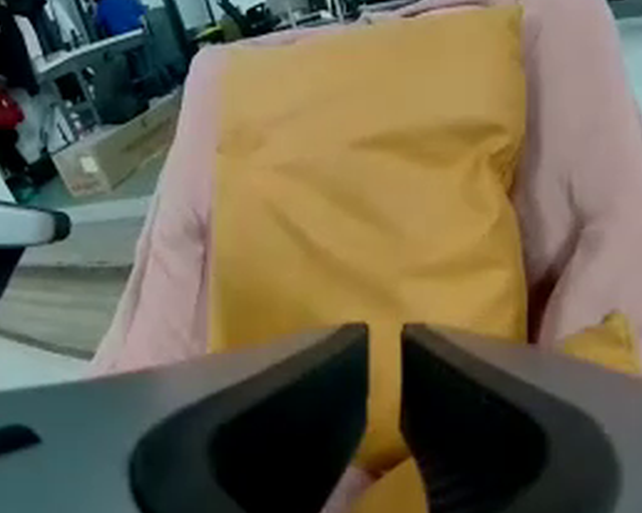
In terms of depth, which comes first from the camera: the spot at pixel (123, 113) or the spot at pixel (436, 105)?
The nearer one is the spot at pixel (436, 105).
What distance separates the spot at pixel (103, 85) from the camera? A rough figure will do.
196 centimeters from the camera.
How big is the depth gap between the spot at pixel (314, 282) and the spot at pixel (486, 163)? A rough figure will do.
About 5 centimeters.
